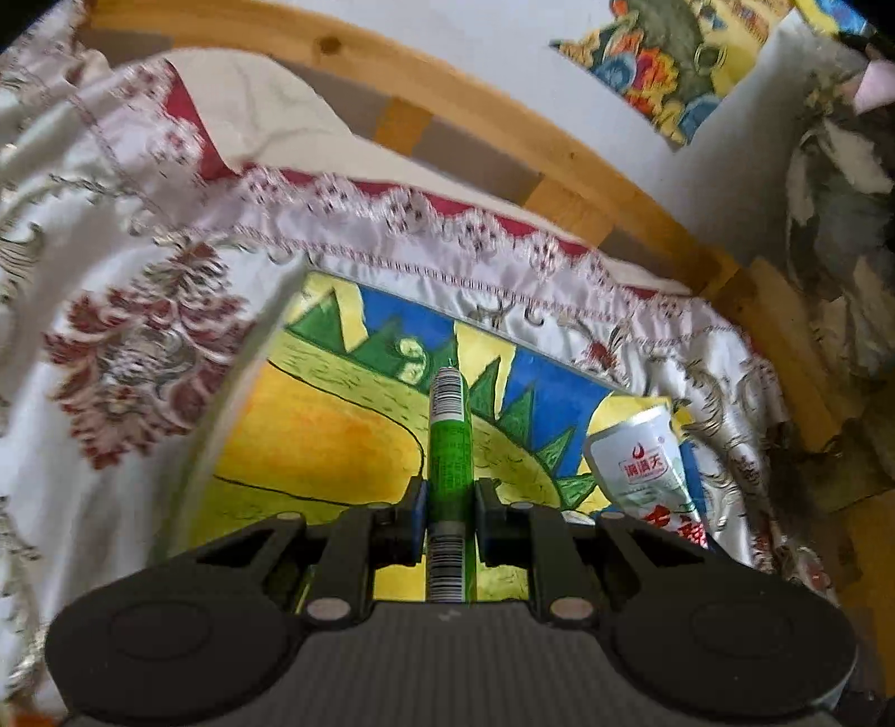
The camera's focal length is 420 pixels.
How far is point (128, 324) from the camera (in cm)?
20.8
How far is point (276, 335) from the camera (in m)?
0.261
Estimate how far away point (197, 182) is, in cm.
24.1
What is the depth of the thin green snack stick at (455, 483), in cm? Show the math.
Physical size ≈ 1.6 cm
Opposite edges: (428, 483), (474, 483)
Apparent size = 474 - 428 = 46 px
Depth = focal length * physical size / apparent size = 420 * 1.6 / 46 = 14.6 cm
